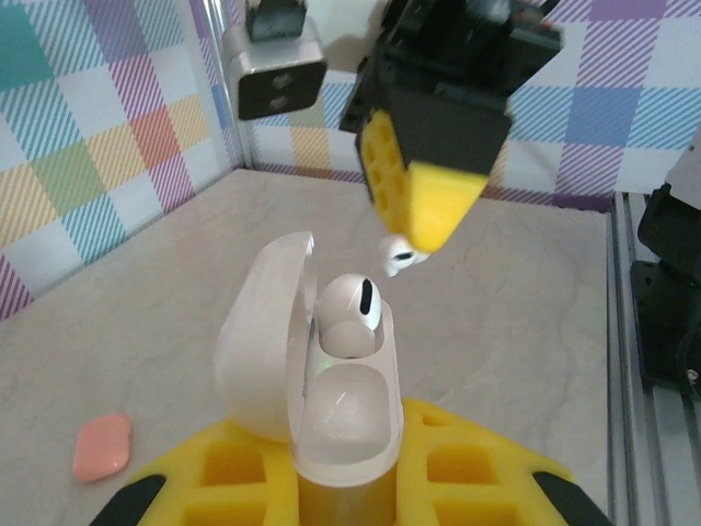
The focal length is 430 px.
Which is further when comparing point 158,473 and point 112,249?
point 112,249

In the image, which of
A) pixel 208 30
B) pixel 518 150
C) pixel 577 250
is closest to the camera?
pixel 577 250

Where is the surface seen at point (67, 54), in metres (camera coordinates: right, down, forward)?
(-0.394, -0.299, 0.606)

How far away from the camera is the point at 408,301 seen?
0.525 metres

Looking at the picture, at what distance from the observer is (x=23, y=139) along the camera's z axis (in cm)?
57.1

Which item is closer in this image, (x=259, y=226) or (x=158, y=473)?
(x=158, y=473)

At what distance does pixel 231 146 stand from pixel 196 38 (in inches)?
8.59

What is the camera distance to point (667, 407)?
1.239 feet

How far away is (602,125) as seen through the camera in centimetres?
65.9

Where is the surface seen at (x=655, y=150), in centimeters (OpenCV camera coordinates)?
(47.4, -17.3, 64.8)

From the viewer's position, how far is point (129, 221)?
0.739m

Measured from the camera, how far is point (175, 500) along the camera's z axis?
55 mm

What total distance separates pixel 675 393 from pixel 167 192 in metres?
0.800

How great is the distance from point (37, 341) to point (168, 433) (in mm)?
254

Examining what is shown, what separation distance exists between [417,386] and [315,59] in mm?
326

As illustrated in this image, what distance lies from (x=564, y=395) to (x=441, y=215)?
0.307 m

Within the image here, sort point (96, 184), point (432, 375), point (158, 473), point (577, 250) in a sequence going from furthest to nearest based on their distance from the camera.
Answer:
point (96, 184)
point (577, 250)
point (432, 375)
point (158, 473)

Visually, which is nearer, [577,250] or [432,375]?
[432,375]

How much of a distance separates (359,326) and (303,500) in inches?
1.50

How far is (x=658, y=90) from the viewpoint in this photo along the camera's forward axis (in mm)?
607

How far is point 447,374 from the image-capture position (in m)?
0.428

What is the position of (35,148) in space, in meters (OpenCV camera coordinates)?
(-0.426, -0.160, 0.586)

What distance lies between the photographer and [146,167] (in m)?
0.755
